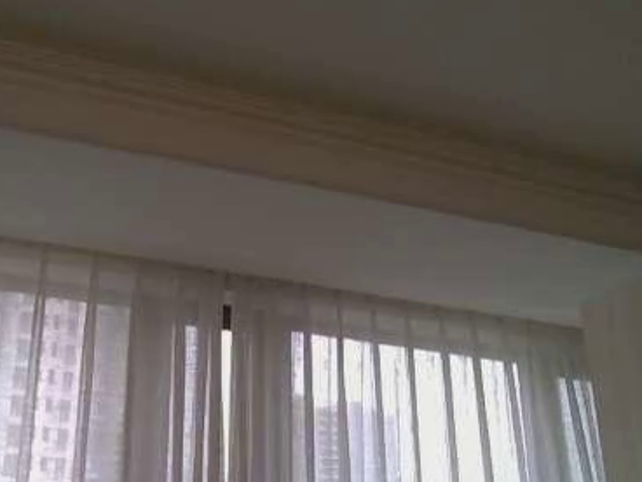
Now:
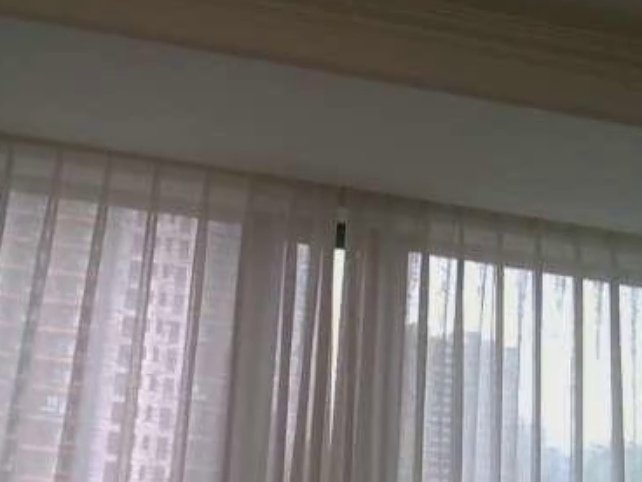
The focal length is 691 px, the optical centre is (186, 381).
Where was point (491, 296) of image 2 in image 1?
[369, 371]
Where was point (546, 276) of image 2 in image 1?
[417, 352]
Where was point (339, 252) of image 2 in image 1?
[226, 333]
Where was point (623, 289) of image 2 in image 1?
[484, 362]
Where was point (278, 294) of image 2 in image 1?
[168, 375]
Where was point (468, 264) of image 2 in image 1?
[347, 342]
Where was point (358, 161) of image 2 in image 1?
[240, 248]
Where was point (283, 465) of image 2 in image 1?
out of view
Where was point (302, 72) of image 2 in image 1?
[184, 166]
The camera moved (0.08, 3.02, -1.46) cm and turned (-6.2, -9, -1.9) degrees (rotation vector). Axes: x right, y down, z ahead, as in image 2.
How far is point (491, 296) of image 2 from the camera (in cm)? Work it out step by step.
Same point in image 1: (369, 371)
Lens distortion: small
Corrected for the turn = (369, 371) rotated by (6.2, 9, 1.9) degrees = (495, 301)
Shift in y = 301 - 296 = 5 px, too small to triangulate
Estimated depth: about 286.0 cm
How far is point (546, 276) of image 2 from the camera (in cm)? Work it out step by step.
Same point in image 1: (417, 352)
Lens distortion: small
Corrected for the turn = (417, 352) rotated by (6.2, 9, 1.9) degrees = (551, 282)
Shift in y = 282 - 276 = 6 px, too small to triangulate
Estimated depth: about 290.5 cm
